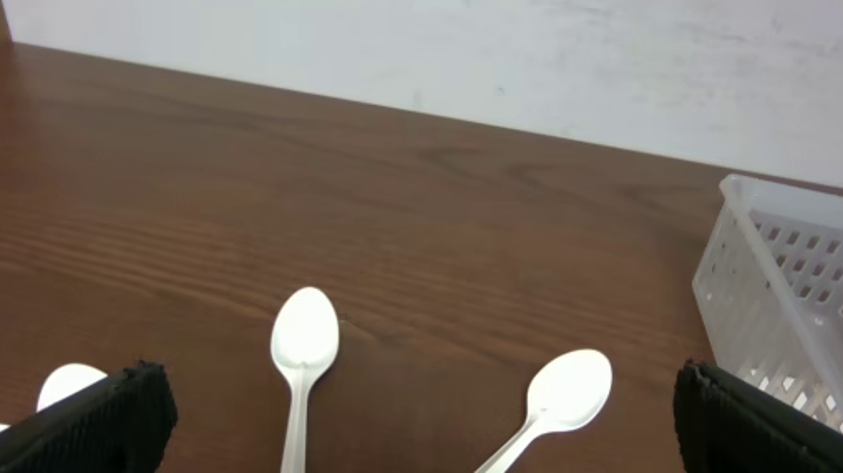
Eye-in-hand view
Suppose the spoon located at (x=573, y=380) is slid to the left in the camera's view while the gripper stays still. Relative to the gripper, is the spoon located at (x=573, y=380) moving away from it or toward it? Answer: Toward it.
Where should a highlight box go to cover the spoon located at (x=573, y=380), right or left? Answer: Right.
